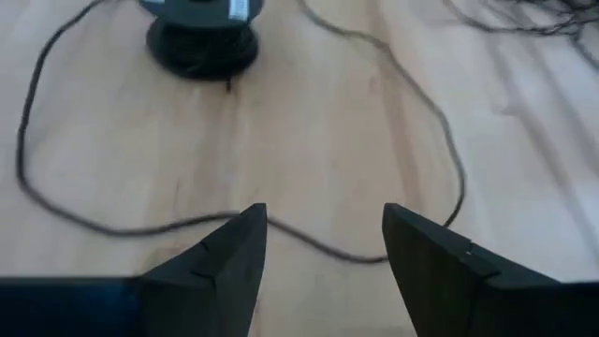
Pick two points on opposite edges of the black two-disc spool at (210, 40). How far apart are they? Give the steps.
Physical span ~ 6.6 cm
Edges: (147, 40), (256, 40)
Span in the image = 256 - 147 = 109 px
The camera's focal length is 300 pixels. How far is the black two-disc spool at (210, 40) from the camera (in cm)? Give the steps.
Distance from the camera = focal length * physical span / span in the image = 300 * 6.6 / 109 = 18.2 cm
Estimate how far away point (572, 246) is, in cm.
18.0
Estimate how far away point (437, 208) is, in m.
0.17
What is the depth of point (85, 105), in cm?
15.3
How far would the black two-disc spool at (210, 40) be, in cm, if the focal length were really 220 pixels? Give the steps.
Distance from the camera = focal length * physical span / span in the image = 220 * 6.6 / 109 = 13.3 cm
